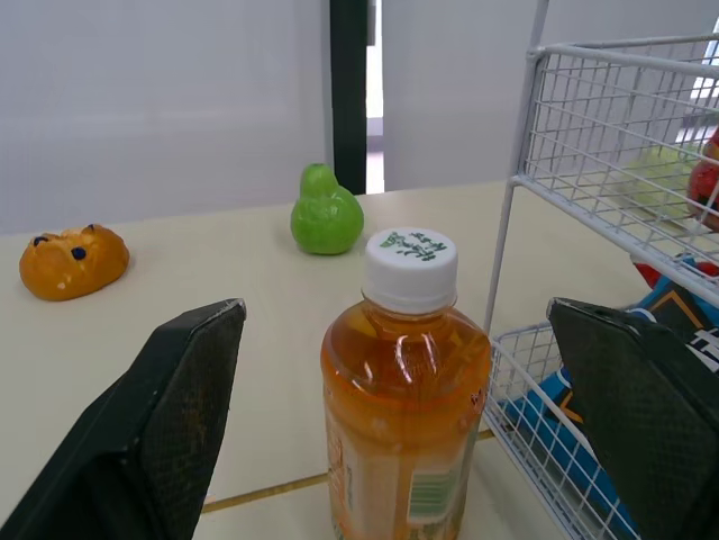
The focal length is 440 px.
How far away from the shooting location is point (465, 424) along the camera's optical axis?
0.144 metres

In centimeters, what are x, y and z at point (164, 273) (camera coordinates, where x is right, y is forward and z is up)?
(-18.7, 41.9, -0.5)

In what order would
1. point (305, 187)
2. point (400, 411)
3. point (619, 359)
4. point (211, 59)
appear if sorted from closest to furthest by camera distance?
point (619, 359) < point (400, 411) < point (305, 187) < point (211, 59)

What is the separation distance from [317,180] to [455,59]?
1.367ft

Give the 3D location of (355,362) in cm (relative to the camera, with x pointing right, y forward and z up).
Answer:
(-0.2, 14.2, -3.0)

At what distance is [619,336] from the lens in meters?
0.075

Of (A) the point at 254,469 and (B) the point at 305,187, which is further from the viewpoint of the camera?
(B) the point at 305,187

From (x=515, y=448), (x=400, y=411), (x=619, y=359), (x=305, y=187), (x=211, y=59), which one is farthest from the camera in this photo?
(x=211, y=59)

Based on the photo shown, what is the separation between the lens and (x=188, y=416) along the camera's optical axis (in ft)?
0.222

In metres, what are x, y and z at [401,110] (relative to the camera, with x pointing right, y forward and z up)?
(0.064, 0.711, 0.253)

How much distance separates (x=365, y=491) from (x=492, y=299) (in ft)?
0.394

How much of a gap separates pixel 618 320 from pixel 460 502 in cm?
13.0

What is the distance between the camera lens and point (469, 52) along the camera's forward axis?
69.9 centimetres

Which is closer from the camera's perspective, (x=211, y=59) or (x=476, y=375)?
(x=476, y=375)

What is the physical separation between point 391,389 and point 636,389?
0.252 ft

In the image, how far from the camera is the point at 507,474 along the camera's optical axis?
0.231 m

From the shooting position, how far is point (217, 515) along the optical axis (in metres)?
0.220

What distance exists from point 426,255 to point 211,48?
574mm

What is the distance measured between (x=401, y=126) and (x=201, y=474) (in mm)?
710

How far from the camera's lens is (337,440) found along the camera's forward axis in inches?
6.25

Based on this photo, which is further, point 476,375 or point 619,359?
point 476,375

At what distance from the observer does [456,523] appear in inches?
7.44

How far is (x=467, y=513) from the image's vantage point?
217 mm
